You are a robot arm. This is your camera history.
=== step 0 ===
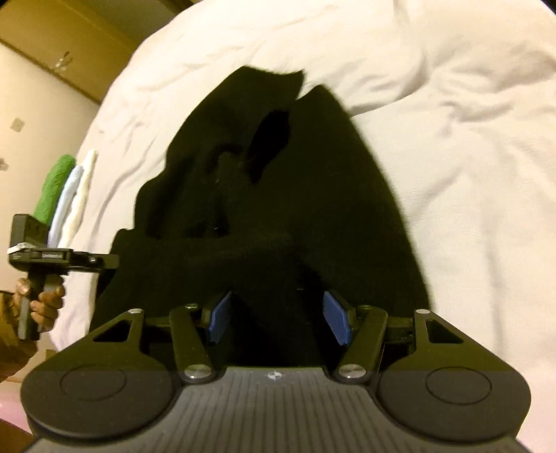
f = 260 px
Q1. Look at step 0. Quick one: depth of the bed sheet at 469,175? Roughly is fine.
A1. 15 centimetres

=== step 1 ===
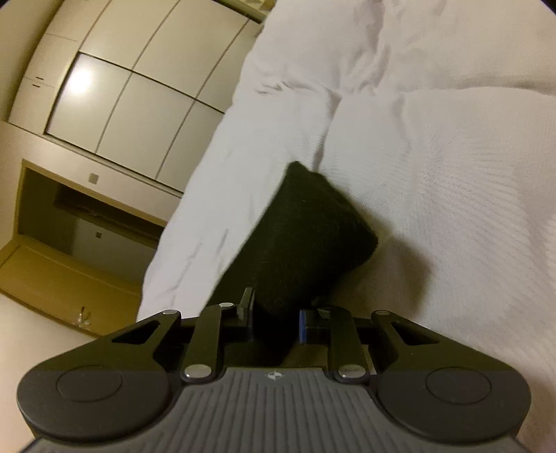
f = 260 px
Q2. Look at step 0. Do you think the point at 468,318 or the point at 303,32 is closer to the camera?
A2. The point at 468,318

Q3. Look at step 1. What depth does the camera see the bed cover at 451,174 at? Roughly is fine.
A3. 12 centimetres

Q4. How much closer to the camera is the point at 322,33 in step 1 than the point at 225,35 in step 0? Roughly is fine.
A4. 11 centimetres

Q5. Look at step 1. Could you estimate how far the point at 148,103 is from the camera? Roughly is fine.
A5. 153 centimetres

